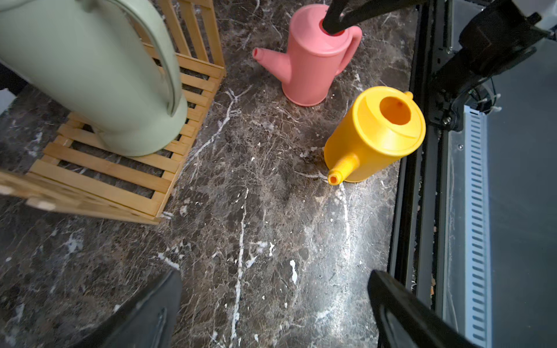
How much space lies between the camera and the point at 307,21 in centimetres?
28.5

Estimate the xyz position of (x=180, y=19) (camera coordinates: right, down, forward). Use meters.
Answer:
(-0.208, -0.315, 0.438)

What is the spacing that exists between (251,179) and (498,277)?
419 millimetres

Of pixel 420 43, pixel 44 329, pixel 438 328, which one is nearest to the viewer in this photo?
pixel 438 328

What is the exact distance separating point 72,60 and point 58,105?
0.279 metres

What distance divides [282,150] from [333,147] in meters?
0.090

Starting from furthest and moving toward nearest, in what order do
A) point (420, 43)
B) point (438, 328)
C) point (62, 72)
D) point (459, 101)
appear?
point (420, 43) → point (459, 101) → point (62, 72) → point (438, 328)

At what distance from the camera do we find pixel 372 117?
0.785ft

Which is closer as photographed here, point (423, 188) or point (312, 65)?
point (312, 65)

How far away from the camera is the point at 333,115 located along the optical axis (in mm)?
384

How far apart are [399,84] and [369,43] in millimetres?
117

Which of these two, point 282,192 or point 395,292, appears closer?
point 395,292

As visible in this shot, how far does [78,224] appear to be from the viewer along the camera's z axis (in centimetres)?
29.8

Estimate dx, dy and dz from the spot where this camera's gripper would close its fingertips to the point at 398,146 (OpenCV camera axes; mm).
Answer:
(150, -75, 140)

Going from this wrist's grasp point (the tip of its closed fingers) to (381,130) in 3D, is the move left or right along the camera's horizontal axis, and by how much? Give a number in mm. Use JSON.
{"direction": "right", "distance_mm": 130}

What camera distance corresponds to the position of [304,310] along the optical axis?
28.0 centimetres

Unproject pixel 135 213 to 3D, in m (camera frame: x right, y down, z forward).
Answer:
(-0.202, 0.062, 0.286)

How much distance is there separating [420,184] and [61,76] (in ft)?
1.675

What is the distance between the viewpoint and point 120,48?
7.98 inches

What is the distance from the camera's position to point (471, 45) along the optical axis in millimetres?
322

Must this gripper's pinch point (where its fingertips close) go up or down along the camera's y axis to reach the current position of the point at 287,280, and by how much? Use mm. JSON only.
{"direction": "down", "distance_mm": 106}

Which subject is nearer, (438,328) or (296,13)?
(438,328)

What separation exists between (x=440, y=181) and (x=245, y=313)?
392 millimetres

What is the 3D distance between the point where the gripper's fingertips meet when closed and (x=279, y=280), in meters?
0.222

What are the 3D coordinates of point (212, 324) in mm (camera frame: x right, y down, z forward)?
(-84, 202, 269)

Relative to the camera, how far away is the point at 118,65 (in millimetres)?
207

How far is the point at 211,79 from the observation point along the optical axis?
37.1 cm
